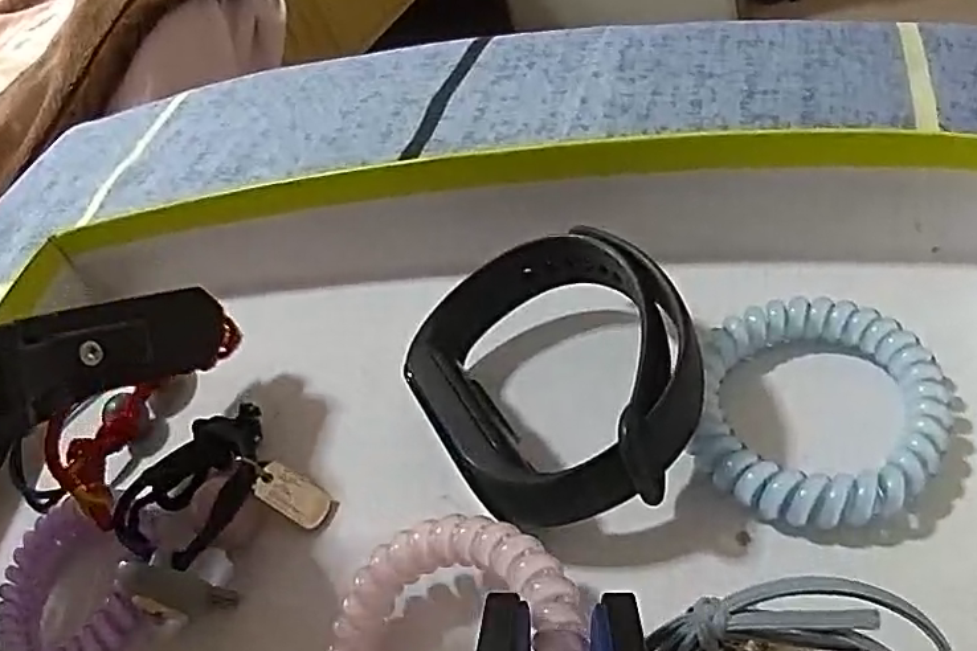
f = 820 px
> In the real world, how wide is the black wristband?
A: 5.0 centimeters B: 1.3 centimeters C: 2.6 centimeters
A
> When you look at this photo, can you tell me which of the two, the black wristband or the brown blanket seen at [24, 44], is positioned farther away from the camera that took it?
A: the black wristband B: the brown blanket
B
